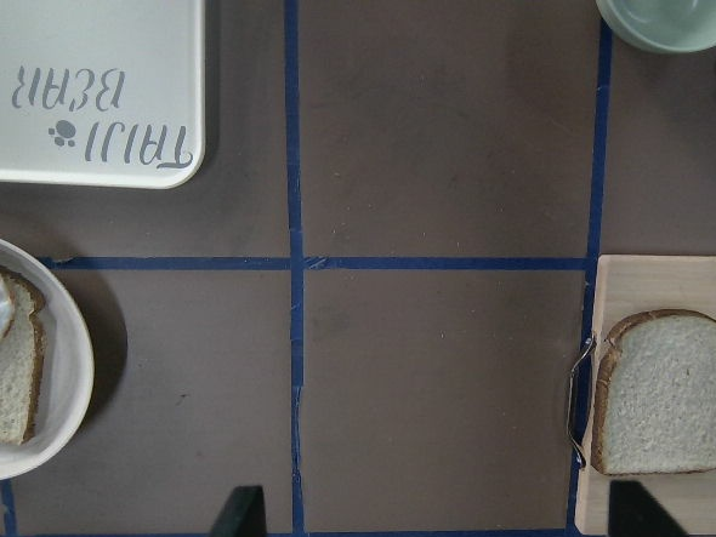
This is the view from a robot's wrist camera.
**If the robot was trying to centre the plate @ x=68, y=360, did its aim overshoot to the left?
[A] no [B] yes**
A

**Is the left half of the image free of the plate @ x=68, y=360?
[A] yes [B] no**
B

